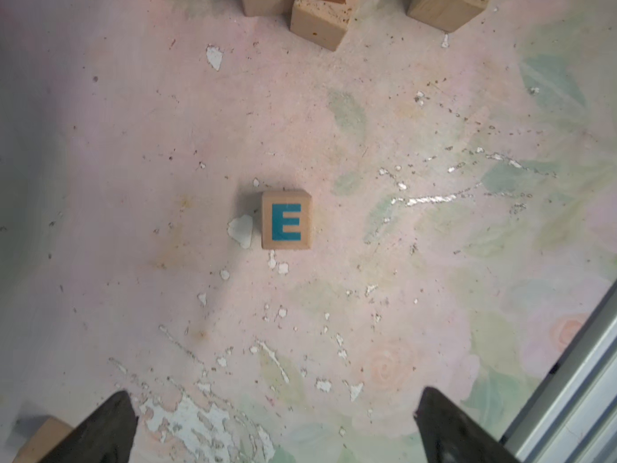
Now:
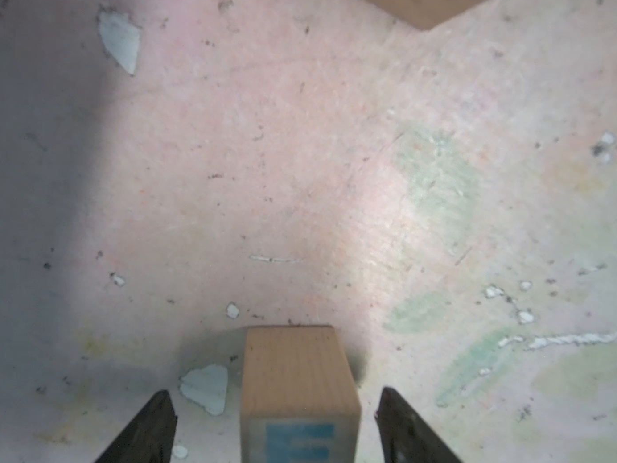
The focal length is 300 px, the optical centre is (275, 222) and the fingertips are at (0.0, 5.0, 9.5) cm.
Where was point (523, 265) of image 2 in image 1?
[394, 156]
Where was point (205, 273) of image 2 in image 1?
[243, 161]
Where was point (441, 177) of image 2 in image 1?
[349, 112]
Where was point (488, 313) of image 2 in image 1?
[382, 184]
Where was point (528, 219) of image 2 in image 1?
[392, 132]
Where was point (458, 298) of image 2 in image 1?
[366, 175]
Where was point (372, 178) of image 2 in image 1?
[318, 113]
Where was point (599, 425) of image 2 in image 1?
[458, 258]
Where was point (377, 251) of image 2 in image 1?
[323, 149]
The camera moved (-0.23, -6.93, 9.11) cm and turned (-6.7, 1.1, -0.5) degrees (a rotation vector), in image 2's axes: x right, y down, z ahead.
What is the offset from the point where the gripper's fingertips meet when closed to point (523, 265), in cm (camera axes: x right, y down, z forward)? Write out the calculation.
Same point in image 1: (394, 156)
Lens distortion: small, but non-square pixels can throw off triangulation
Depth by eye ≈ 8.7 cm
Right of the camera ≈ 7.2 cm
Down from the camera ≈ 1.1 cm
From the fingertips = (right, down, depth) - fingertips = (7.2, 1.1, 8.7) - (0.0, 5.0, 9.5) = (7.2, -3.9, -0.8) cm
Between the fingers? no
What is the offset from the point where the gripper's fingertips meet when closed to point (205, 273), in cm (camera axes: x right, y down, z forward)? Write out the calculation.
Same point in image 1: (243, 161)
Lens distortion: small, but non-square pixels can throw off triangulation
Depth by eye ≈ 8.6 cm
Right of the camera ≈ -2.0 cm
Down from the camera ≈ 1.3 cm
From the fingertips = (right, down, depth) - fingertips = (-2.0, 1.3, 8.6) - (0.0, 5.0, 9.5) = (-2.0, -3.7, -0.9) cm
Between the fingers? no
